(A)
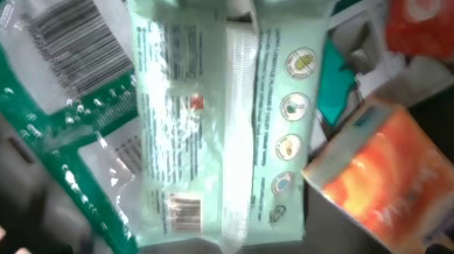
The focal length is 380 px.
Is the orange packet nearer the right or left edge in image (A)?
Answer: right
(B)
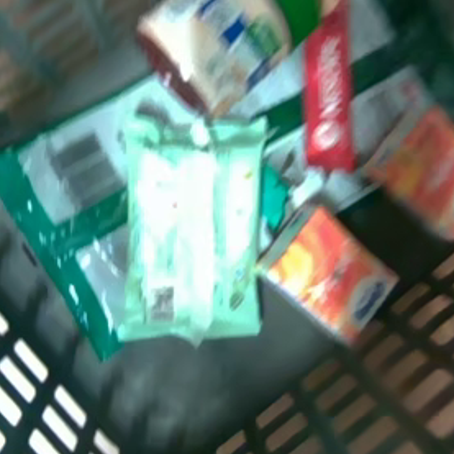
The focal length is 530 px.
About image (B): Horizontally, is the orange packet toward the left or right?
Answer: right
